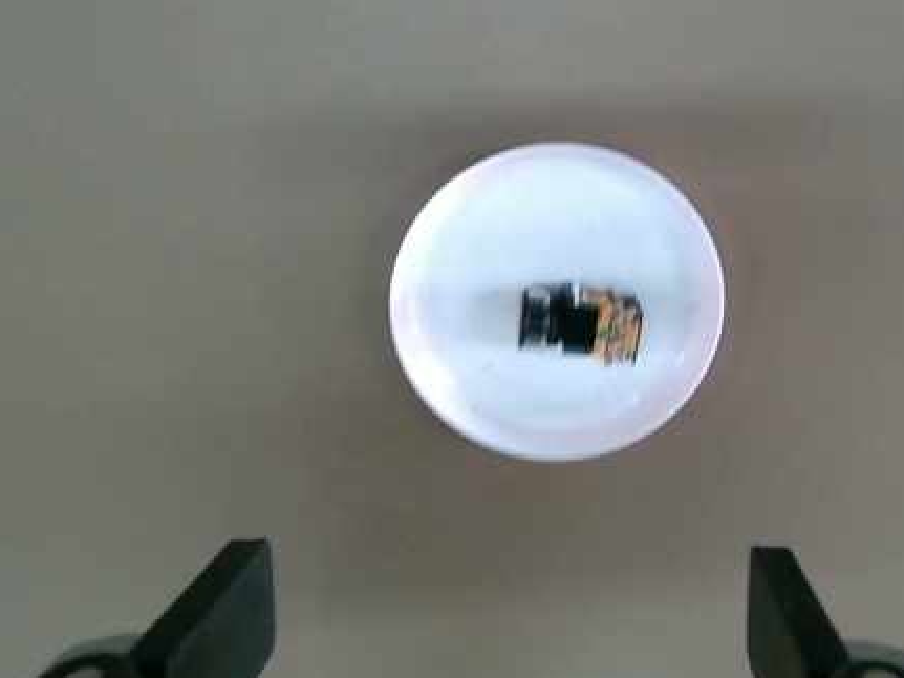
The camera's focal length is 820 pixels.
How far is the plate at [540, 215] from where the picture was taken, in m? 0.452 meters.
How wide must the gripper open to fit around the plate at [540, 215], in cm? 18.4 centimeters.
